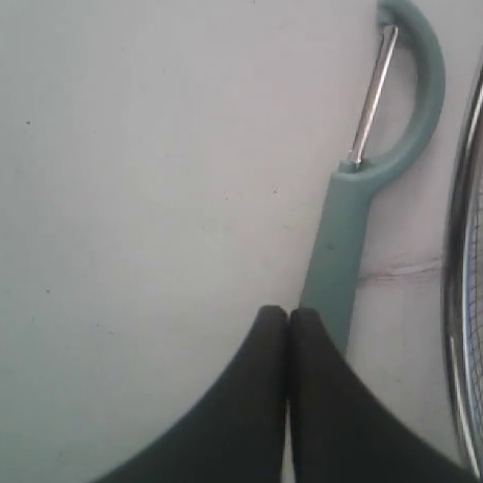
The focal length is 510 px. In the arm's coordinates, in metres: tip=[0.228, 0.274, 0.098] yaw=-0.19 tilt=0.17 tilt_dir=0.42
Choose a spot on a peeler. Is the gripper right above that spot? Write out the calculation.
Peeler: pixel (339, 245)
Where the gripper would land: (257, 237)
Error right in the image ≈ 0.030 m
Error up in the image ≈ 0.002 m
Image right, in the arm's axes = (cos(yaw), sin(yaw)) = (cos(-0.19), sin(-0.19)) = (0.982, -0.189)
Image up, in the arm's axes = (-sin(yaw), cos(yaw)) = (0.189, 0.982)
Move = error right × image right + error up × image up = 0.030 × (0.982, -0.189) + 0.002 × (0.189, 0.982) = (0.030, -0.004) m
Goal = tip + move = (0.228, 0.274) + (0.030, -0.004) = (0.258, 0.270) m
Length of the move = √(0.030² + (-0.004)²) = 0.030 m
Lined up (within 0.02 m)? 0.030 ≥ 0.02, so no
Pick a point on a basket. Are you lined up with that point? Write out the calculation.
Basket: pixel (454, 297)
Where the gripper would land: (257, 237)
Error right in the image ≈ 0.054 m
Error up in the image ≈ -0.001 m
Image right, in the arm's axes = (cos(yaw), sin(yaw)) = (cos(-0.19), sin(-0.19)) = (0.982, -0.189)
Image up, in the arm's axes = (-sin(yaw), cos(yaw)) = (0.189, 0.982)
Move = error right × image right + error up × image up = 0.054 × (0.982, -0.189) + (-0.001) × (0.189, 0.982) = (0.053, -0.011) m
Goal = tip + move = (0.228, 0.274) + (0.053, -0.011) = (0.281, 0.263) m
Length of the move = √(0.053² + (-0.011)²) = 0.054 m
Lined up (within 0.02 m)? 0.054 ≥ 0.02, so no
